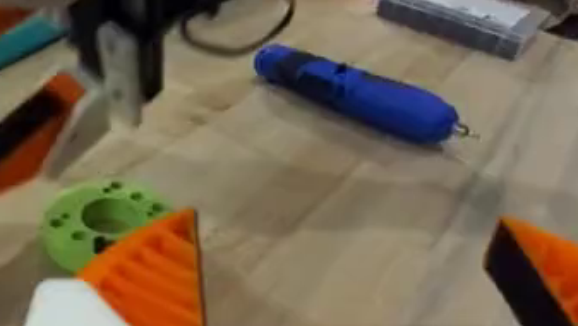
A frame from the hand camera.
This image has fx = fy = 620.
How far apart, point to point, are the screwdriver near (354, 88) and the green disc near (107, 220)? Round it. Spell it out. Answer: Eleven inches
how long the screwdriver near (354, 88) in real life
Round it. Spell it out. Answer: Nine inches
What's the camera's distance to the green disc near (107, 220)? Round it. Spell it out. Answer: Seventeen inches
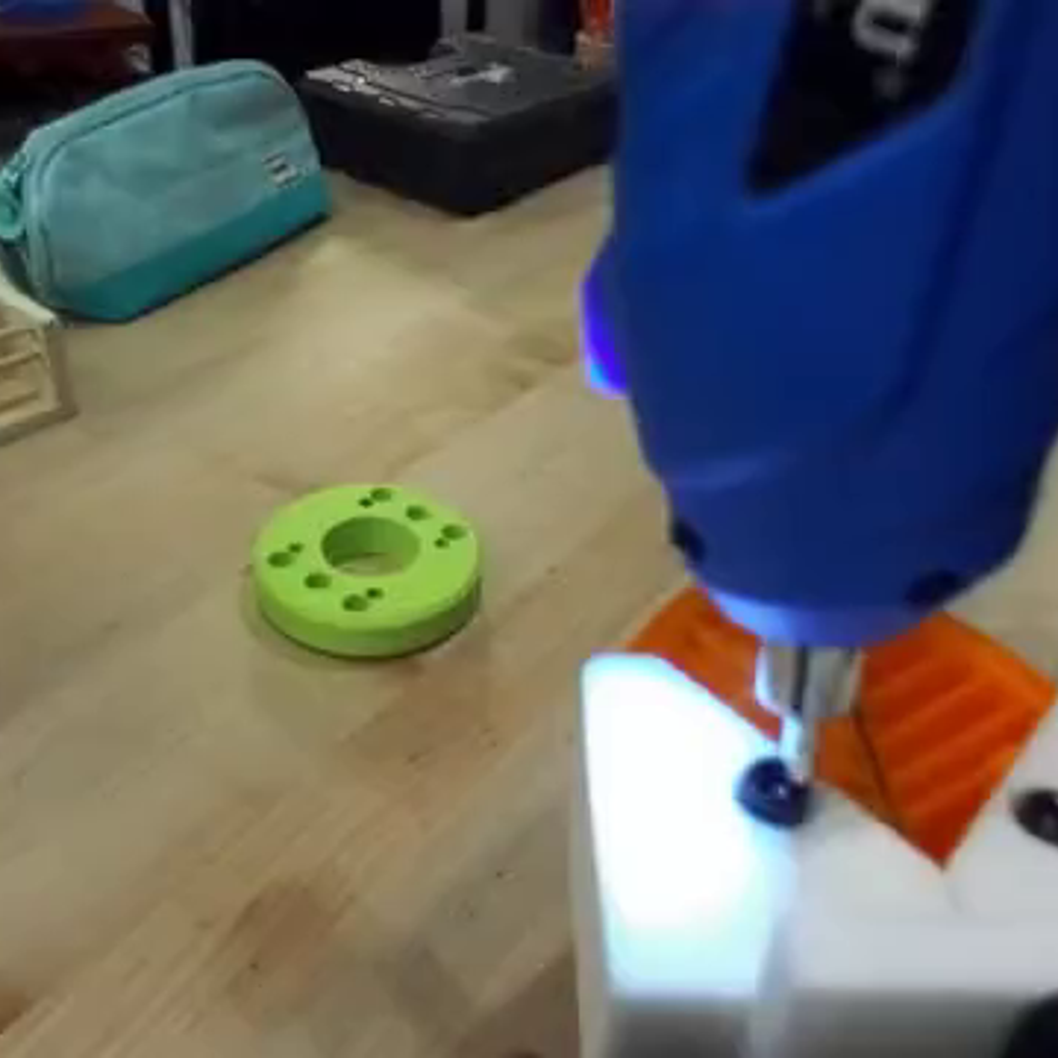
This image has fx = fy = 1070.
What's the camera's distance to the bright green disc near (365, 565)? Round it. Spell it out. Answer: Seventeen inches
